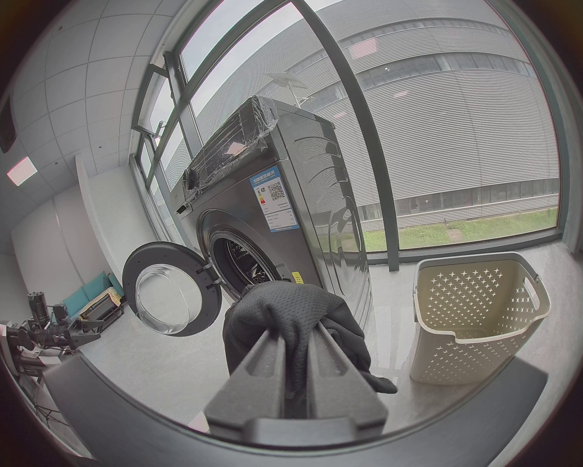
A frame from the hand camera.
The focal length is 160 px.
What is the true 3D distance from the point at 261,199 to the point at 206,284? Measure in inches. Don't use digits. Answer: nineteen inches
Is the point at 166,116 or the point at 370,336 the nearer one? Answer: the point at 370,336
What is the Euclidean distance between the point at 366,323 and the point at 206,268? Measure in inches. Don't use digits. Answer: twenty-seven inches
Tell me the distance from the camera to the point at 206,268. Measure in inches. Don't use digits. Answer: twenty-two inches
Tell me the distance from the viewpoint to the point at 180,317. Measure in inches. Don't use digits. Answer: twenty-two inches
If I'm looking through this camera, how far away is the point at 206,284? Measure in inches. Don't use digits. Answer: twenty-two inches
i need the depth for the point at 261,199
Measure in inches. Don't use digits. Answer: eleven inches
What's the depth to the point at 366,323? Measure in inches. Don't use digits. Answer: twenty-two inches
